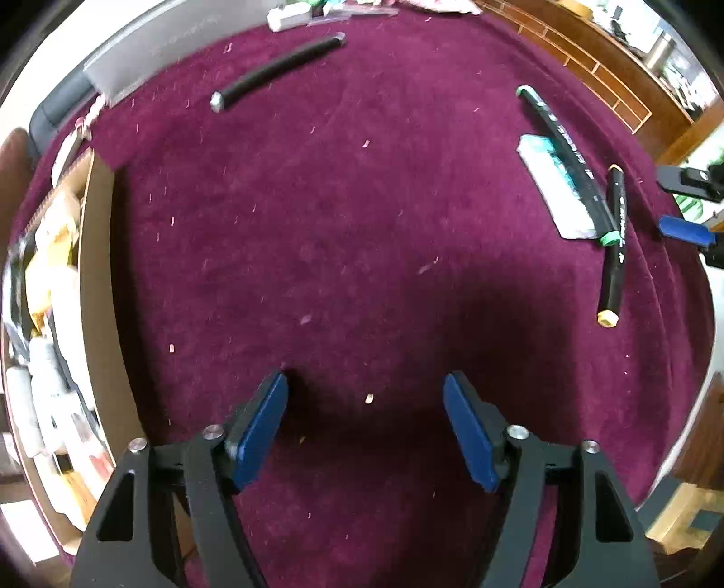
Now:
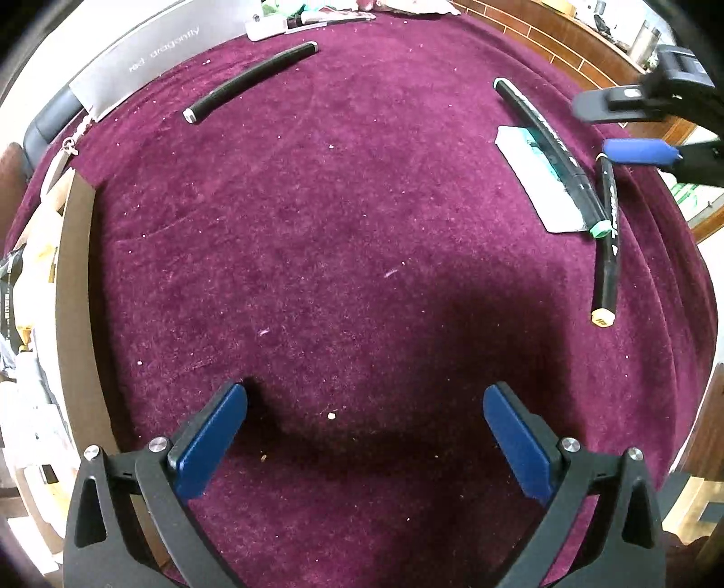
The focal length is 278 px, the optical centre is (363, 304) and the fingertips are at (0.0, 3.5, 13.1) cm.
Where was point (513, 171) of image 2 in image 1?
[534, 179]
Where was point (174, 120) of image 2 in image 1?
[201, 107]
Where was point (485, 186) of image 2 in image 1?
[508, 192]
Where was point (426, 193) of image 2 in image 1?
[456, 196]
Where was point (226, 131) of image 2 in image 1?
[258, 121]
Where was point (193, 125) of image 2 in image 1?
[221, 113]
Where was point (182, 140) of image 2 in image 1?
[210, 127]
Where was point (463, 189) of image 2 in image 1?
[488, 194]
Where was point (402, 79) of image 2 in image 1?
[429, 81]
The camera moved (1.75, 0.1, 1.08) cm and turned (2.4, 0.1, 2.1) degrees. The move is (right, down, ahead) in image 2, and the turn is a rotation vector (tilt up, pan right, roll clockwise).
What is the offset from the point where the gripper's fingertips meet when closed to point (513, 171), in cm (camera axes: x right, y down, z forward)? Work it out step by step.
Same point in image 1: (534, 179)
Lens distortion: too large to triangulate
Estimated depth ≈ 14.2 cm
Right of the camera ≈ 9.6 cm
Down from the camera ≈ -8.5 cm
Offset = (right, down, depth) - fingertips = (9.6, -8.5, 14.2) - (0.0, 3.5, 13.1) = (9.6, -12.0, 1.1) cm
Between the fingers? no
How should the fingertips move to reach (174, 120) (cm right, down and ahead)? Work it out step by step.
Same point in image 1: (201, 107)
Lens distortion: too large to triangulate
Estimated depth ≈ 16.4 cm
Right of the camera ≈ -16.9 cm
Down from the camera ≈ -16.5 cm
Offset = (right, down, depth) - fingertips = (-16.9, -16.5, 16.4) - (0.0, 3.5, 13.1) = (-16.9, -20.0, 3.3) cm
Between the fingers? no
